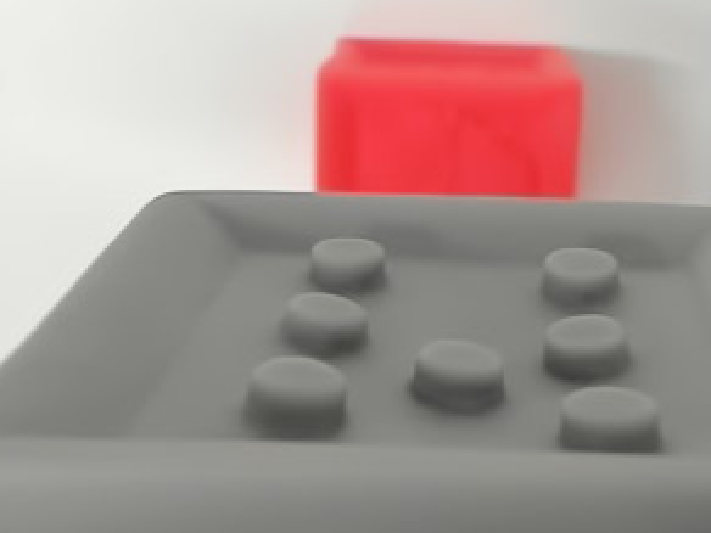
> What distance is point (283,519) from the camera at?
Roughly 7.1 cm.
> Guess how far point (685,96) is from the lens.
About 29.5 cm.
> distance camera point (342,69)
The camera is 25.1 cm from point (342,69).
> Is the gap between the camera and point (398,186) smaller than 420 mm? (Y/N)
Y
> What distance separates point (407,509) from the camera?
Estimated at 7.0 cm.
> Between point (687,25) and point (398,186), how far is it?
It comes to 8.9 cm.
